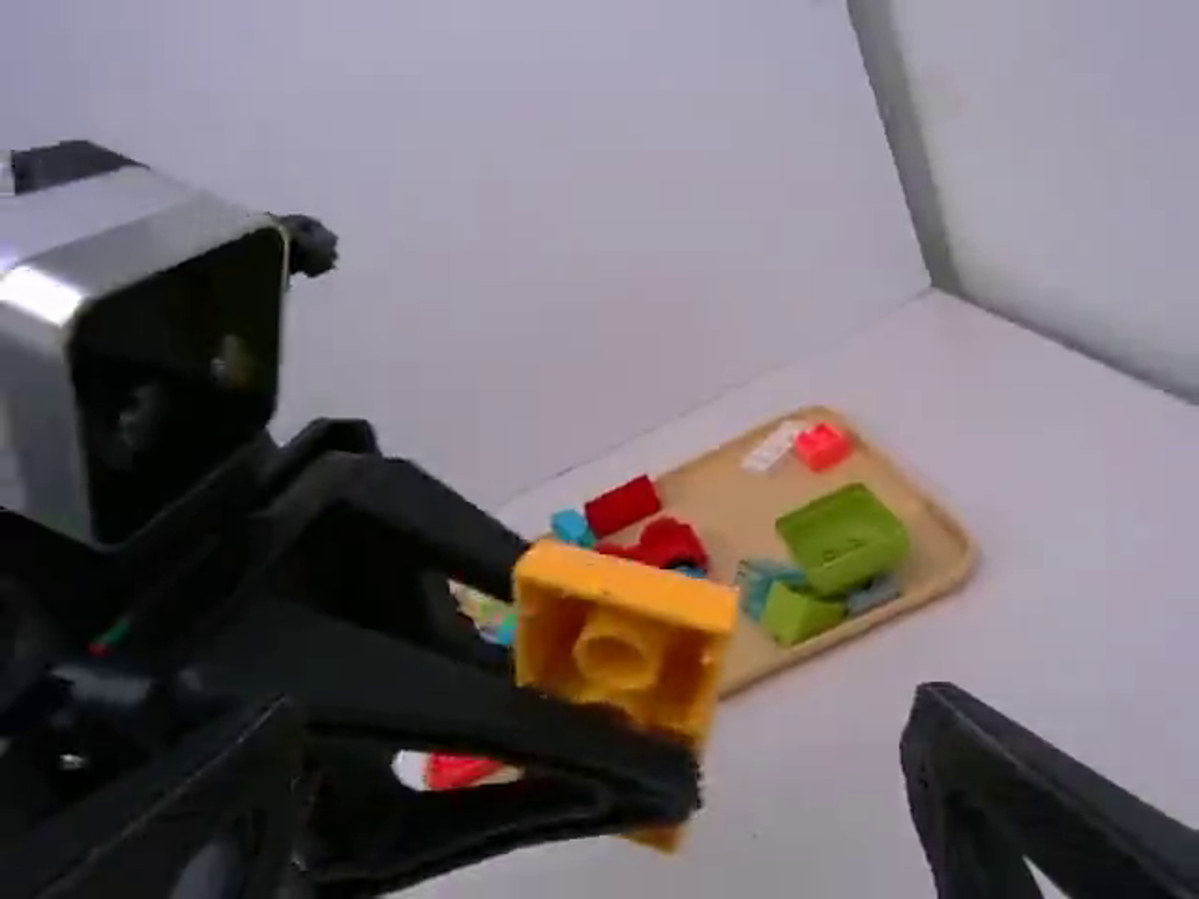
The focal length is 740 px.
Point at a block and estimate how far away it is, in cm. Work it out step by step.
Location: (797, 617)
Endpoints: (765, 607), (828, 628)
Span in the image = sqrt((828 - 765)^2 + (628 - 607)^2) = 66 px
True span: about 3.8 cm
Depth = focal length * true span / span in the image = 740 * 3.8 / 66 = 42.6 cm
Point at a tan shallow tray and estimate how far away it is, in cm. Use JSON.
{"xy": [731, 504], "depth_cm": 59.8}
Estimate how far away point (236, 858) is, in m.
0.082
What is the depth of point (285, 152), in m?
0.652
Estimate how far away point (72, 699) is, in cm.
11.3
